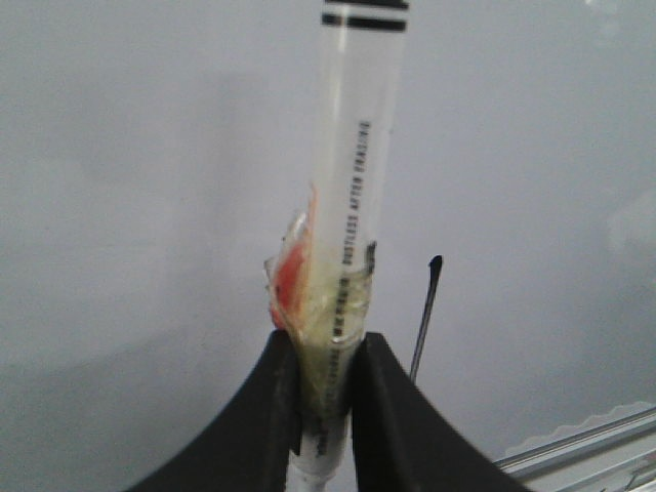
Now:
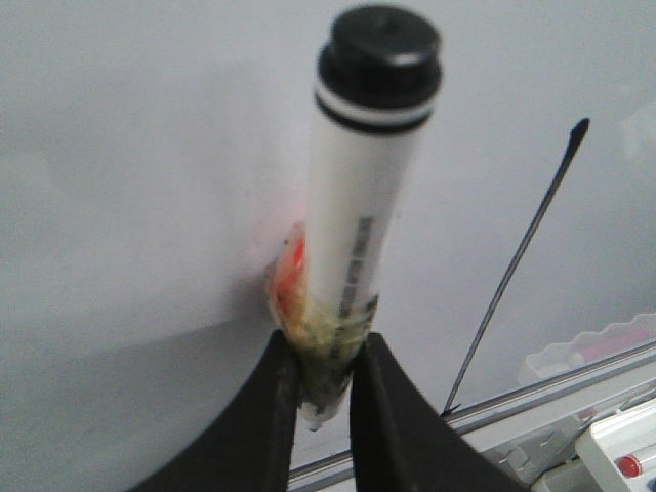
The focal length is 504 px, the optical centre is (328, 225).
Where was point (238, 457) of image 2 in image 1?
on the gripper
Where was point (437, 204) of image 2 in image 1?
hidden
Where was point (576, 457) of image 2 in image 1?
out of view
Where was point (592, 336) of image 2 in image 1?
[517, 419]
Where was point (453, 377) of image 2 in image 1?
hidden
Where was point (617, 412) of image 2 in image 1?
out of view
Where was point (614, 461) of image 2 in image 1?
out of view
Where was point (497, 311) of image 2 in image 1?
hidden
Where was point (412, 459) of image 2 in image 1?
on the gripper
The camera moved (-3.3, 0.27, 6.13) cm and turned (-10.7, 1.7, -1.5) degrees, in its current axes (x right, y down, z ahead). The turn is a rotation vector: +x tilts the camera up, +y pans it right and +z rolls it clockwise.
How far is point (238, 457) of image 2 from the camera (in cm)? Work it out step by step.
In image 1: it moves with the camera, so can't triangulate
Depth ≈ 6.8 cm
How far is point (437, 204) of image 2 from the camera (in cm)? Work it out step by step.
In image 1: hidden, so can't triangulate
Depth ≈ 13.5 cm
